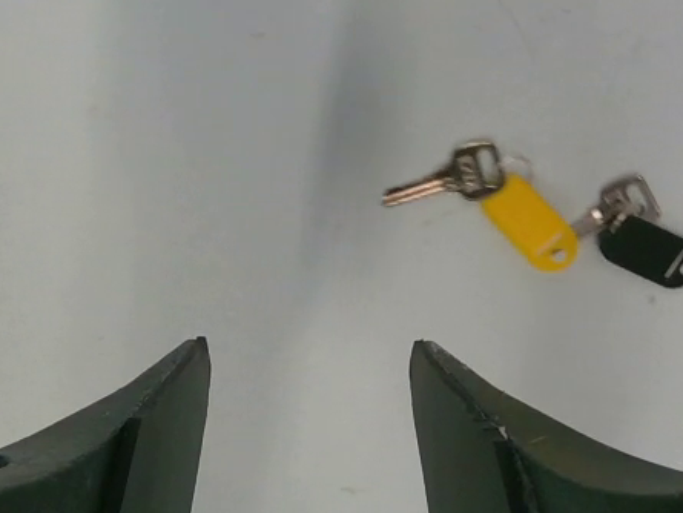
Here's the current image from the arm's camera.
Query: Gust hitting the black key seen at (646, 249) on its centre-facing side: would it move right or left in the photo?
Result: right
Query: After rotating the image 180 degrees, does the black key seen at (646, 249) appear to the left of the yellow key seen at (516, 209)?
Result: yes
